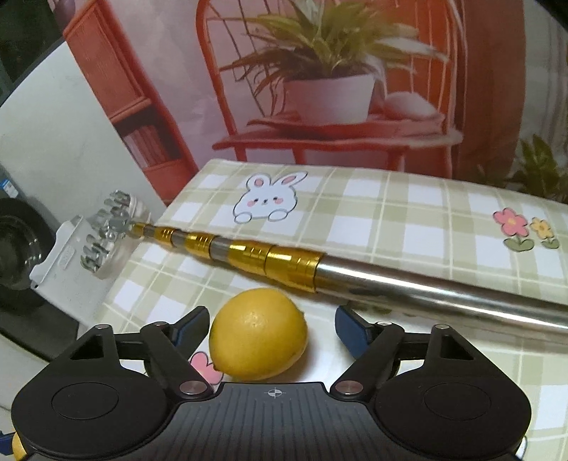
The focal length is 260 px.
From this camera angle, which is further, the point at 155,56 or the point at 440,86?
the point at 155,56

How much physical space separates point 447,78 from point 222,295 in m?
0.418

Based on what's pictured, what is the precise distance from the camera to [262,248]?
0.208m

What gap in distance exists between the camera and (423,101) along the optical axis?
1.029 feet

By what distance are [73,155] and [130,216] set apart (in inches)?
33.36

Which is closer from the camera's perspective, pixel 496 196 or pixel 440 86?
pixel 496 196

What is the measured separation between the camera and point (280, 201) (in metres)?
0.283

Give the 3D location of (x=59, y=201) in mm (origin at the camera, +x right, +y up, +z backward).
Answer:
(-998, 218, -926)

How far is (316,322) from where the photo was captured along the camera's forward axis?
0.182 meters

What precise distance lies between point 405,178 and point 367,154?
196 mm

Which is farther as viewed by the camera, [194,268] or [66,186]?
[66,186]

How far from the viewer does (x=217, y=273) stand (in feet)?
0.769

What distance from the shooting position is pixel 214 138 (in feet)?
1.646

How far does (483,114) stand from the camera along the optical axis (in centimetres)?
27.8

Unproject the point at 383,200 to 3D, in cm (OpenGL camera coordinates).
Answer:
(10.8, 4.7, -24.3)

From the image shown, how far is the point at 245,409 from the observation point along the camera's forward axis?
0.050 meters

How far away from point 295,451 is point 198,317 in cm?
8.9

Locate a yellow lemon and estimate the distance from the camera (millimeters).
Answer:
(258, 335), 141 millimeters
